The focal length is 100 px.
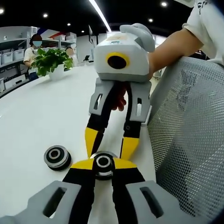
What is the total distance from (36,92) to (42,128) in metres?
0.404

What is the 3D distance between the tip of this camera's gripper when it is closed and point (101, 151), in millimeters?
25

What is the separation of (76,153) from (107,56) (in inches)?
5.99

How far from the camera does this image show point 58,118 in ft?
0.768

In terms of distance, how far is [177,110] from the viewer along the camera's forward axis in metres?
0.174

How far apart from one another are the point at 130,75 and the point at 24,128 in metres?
0.287

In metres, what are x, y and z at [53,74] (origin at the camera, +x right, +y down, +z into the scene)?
(-0.461, -0.309, 0.652)

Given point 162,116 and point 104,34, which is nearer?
point 162,116

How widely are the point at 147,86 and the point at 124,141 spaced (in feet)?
0.278

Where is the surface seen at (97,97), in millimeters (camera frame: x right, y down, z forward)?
(-23, -23, 152)

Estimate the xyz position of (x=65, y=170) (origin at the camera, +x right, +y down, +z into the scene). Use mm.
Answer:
(-69, 89, 118)

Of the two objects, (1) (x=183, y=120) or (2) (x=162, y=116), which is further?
(2) (x=162, y=116)

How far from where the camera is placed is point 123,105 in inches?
7.58

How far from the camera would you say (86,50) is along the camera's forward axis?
15.042ft

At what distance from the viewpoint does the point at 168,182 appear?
0.109 m

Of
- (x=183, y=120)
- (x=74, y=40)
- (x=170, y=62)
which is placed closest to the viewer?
(x=183, y=120)

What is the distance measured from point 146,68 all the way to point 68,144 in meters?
0.176

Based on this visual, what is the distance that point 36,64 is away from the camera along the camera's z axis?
0.539 metres

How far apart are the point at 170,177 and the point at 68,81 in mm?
693

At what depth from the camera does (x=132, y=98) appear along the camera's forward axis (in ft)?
0.445

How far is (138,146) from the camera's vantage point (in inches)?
6.58

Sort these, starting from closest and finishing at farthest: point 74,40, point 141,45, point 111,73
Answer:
point 141,45 < point 111,73 < point 74,40

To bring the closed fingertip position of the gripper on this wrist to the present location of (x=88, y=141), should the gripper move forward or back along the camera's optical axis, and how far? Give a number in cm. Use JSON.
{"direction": "forward", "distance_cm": 2.2}

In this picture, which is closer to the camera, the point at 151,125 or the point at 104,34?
the point at 151,125

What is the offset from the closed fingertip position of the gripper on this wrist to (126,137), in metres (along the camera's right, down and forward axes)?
(0.020, -0.028, 0.010)

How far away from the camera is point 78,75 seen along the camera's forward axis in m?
0.764

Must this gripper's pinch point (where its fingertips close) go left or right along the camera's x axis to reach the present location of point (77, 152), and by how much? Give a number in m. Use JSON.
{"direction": "left", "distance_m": 0.056}
